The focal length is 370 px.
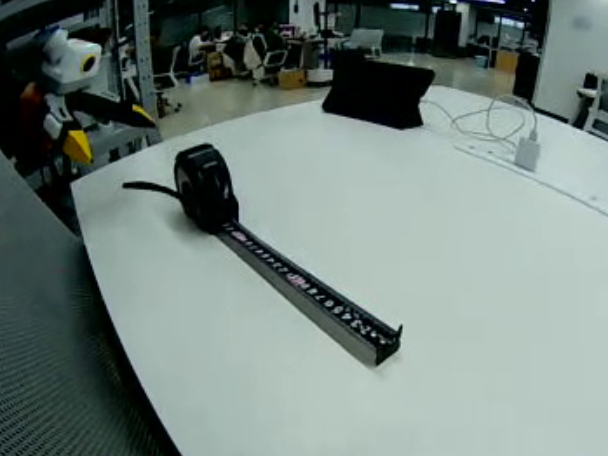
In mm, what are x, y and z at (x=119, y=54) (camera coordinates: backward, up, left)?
(-1380, 800, 837)

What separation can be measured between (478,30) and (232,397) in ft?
22.50

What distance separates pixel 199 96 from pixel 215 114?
1185 mm

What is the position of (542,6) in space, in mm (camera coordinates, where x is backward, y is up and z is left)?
(-3793, 3420, -3116)

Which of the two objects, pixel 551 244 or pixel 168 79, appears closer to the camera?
pixel 551 244

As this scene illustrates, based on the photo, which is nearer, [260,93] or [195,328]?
[195,328]

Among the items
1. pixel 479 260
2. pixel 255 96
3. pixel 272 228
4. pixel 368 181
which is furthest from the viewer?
pixel 255 96

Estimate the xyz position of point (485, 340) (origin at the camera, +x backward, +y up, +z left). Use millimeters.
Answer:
(-252, -84, -139)

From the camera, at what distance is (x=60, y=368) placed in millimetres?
217

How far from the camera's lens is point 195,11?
509.4 centimetres

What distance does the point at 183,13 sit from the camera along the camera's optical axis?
5006 mm

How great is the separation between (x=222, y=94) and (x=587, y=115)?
4204mm

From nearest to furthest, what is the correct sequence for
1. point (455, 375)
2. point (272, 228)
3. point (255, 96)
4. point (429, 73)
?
1. point (455, 375)
2. point (272, 228)
3. point (429, 73)
4. point (255, 96)

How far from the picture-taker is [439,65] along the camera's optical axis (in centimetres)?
500.3

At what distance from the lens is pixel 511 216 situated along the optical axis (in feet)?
1.36

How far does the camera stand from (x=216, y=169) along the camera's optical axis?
1.264 feet

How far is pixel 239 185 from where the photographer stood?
0.51 meters

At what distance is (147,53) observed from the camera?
102.6 cm

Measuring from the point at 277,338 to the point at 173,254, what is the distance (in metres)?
0.17

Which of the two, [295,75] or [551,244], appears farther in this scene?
[295,75]

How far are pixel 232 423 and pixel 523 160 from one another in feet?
1.91

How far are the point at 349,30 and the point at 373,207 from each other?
5.95m

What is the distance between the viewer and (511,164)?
21.90 inches
